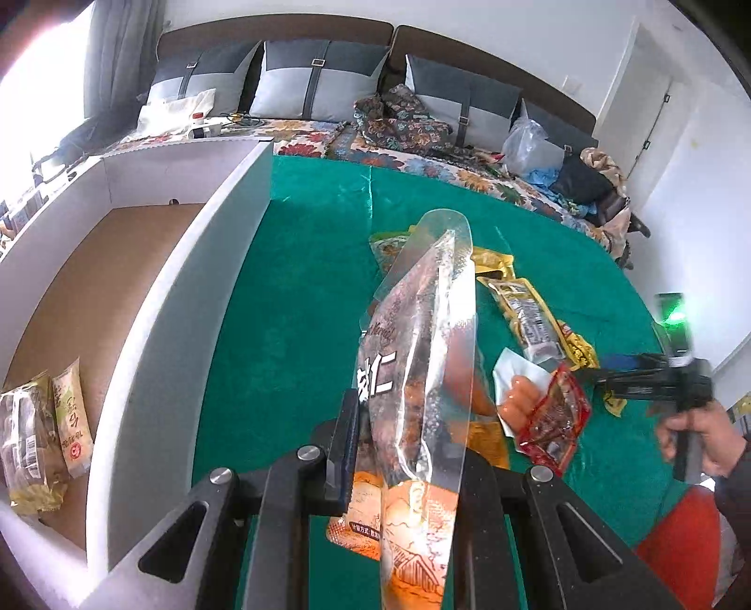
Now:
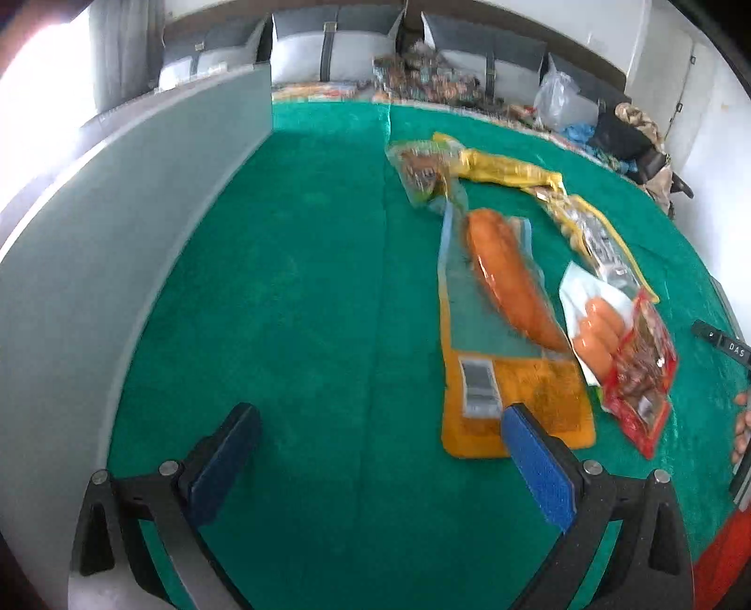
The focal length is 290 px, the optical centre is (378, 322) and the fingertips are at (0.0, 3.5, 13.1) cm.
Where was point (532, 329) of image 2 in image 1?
[468, 403]
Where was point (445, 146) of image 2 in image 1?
[419, 241]
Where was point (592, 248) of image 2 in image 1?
[525, 332]
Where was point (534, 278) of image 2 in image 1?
[474, 363]
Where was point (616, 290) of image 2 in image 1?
[538, 367]
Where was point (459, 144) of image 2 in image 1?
[430, 236]
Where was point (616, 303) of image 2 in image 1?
[535, 378]
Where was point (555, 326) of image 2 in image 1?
[486, 399]
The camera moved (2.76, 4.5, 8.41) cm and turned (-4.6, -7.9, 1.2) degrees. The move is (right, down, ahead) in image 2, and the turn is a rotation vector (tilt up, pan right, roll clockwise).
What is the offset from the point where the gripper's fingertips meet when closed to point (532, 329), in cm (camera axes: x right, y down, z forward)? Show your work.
Match in image 1: (468, 403)
Lens distortion: too large to triangulate
Estimated depth ≈ 14.2 cm
Right of the camera ≈ 8.3 cm
Down from the camera ≈ 0.4 cm
Offset = (right, down, depth) - fingertips = (8.3, 0.4, 14.2) - (0.0, 3.5, 13.1) = (8.3, -3.1, 1.1) cm
Would closing now pinch that exact spot? no
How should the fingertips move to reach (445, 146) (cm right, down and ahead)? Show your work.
Match in image 1: (419, 241)
Lens distortion: too large to triangulate
Estimated depth ≈ 24.6 cm
Right of the camera ≈ 6.6 cm
Down from the camera ≈ -17.5 cm
Offset = (right, down, depth) - fingertips = (6.6, -17.5, 24.6) - (0.0, 3.5, 13.1) = (6.6, -21.0, 11.5) cm
Would closing now pinch that exact spot? no
